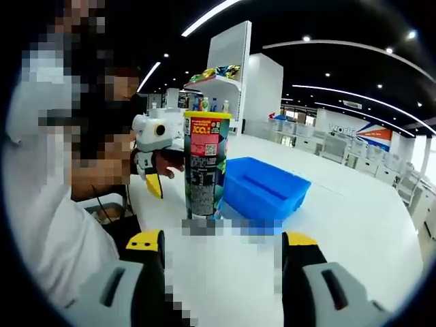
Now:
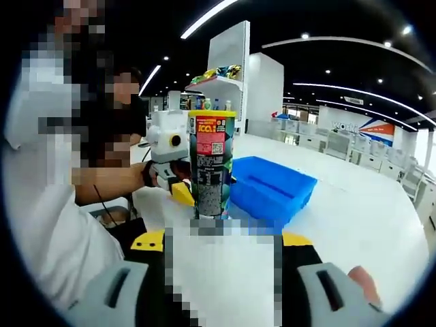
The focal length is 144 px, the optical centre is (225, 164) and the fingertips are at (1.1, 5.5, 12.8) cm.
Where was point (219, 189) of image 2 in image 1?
[212, 190]
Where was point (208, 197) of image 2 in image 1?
[201, 197]
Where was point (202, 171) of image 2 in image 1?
[195, 171]
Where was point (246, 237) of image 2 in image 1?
[237, 237]
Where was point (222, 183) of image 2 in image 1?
[215, 184]
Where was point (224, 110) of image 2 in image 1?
[221, 111]
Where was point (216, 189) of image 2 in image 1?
[208, 190]
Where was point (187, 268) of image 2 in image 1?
[179, 267]
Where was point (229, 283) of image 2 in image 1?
[221, 283]
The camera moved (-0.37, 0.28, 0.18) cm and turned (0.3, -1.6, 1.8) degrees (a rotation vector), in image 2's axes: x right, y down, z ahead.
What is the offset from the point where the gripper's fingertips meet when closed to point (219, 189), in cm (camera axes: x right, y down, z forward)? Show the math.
Match in image 1: (212, 190)
Lens distortion: small
Without the rotation = (212, 190) rotated by (-0.3, 1.6, -1.8) degrees = (217, 191)
Shift in x = 217 - 219 = -2 px, too small to triangulate
Depth by eye ≈ 21.1 cm
Right of the camera ≈ -0.8 cm
Down from the camera ≈ 3.8 cm
From the fingertips = (right, down, depth) - fingertips = (-0.8, 3.8, 21.1) - (1.1, 5.5, 12.8) = (-1.9, -1.7, 8.3) cm
Between the fingers? no
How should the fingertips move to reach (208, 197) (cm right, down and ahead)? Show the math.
Match in image 1: (201, 197)
Lens distortion: small
Without the rotation = (201, 197) rotated by (-0.3, 1.6, -1.8) degrees = (206, 198)
Shift in x = 206 - 208 = -2 px, too small to triangulate
Depth by eye ≈ 21.2 cm
Right of the camera ≈ -2.5 cm
Down from the camera ≈ 5.1 cm
From the fingertips = (right, down, depth) - fingertips = (-2.5, 5.1, 21.2) - (1.1, 5.5, 12.8) = (-3.6, -0.4, 8.4) cm
Between the fingers? no
